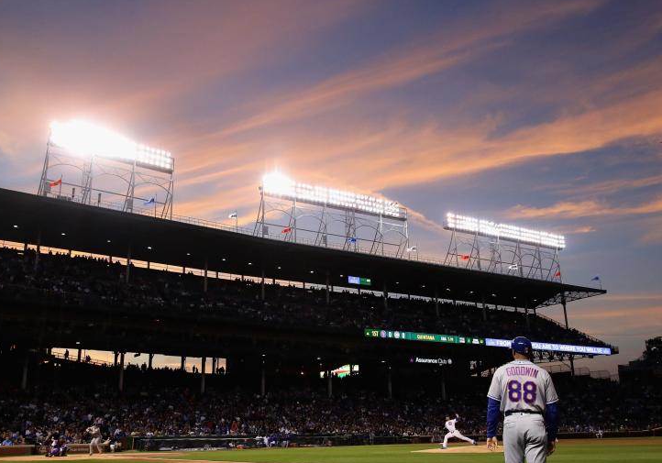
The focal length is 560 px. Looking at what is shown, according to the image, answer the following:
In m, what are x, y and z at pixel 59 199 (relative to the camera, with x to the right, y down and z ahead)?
(-19.88, -2.30, 41.26)

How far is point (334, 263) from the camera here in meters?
56.2

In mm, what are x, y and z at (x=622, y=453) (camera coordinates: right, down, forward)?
(11136, 8506, 21305)

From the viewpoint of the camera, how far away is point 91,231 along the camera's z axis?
46056 mm

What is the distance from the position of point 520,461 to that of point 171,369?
4625cm

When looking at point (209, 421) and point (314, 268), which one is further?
point (314, 268)

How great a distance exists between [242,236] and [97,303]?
13012 millimetres

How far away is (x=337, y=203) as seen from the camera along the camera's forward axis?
55974mm

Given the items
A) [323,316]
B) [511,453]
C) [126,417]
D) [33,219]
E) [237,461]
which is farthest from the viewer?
[323,316]

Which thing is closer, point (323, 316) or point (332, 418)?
point (332, 418)

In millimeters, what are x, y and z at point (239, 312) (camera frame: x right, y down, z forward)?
(-7674, 6826, 47103)

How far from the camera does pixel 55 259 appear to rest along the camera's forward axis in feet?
149

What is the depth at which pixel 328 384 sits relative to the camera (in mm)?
52442

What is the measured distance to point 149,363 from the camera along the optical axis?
157 feet

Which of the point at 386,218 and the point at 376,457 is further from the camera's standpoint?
the point at 386,218

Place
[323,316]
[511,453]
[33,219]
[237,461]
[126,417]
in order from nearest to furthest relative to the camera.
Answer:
[511,453] < [237,461] < [126,417] < [33,219] < [323,316]

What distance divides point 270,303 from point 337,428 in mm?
14533

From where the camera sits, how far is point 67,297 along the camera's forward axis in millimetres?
39718

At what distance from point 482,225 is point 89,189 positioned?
4108 cm

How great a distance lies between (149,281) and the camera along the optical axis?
157 feet

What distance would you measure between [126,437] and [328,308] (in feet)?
86.9

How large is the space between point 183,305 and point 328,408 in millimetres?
14752

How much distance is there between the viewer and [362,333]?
168 feet
